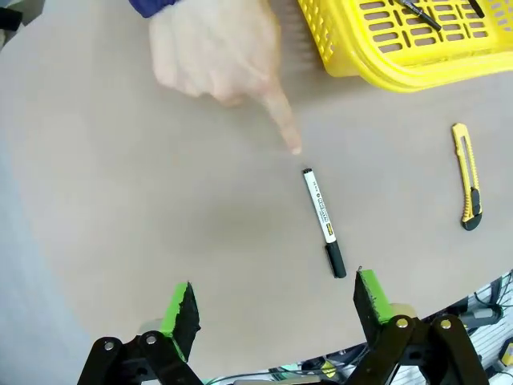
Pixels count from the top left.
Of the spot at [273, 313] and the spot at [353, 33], the spot at [273, 313] is lower.
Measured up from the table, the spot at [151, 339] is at twenty-four centimetres.
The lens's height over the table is thirty-one centimetres.
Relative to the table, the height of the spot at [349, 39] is nineteen centimetres.
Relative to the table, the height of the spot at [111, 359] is twenty-five centimetres.
